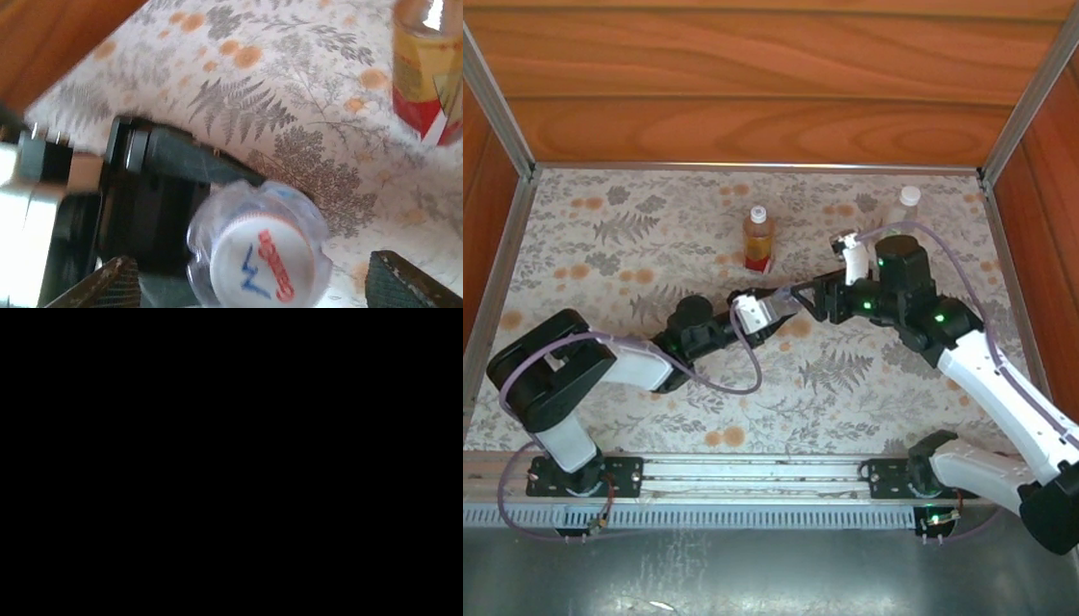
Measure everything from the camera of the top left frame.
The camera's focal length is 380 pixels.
pre-approach gripper alignment for the amber bottle located at (442, 47) (cm)	13.1 right and 1.8 up
the amber bottle located at (442, 47) approach depth from fingertips (cm)	18.6
